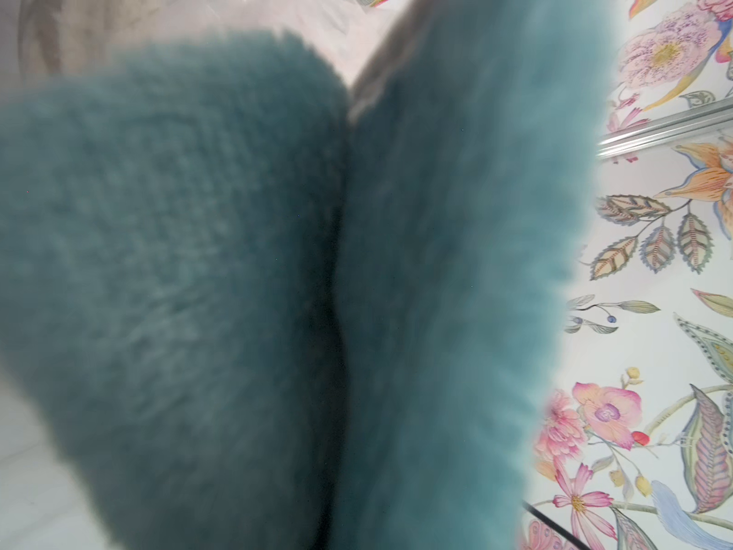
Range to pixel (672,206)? 60.4 centimeters
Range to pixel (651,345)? 54.5 centimeters
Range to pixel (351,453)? 6.6 centimeters
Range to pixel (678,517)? 46.7 centimeters
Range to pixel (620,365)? 55.2 centimeters
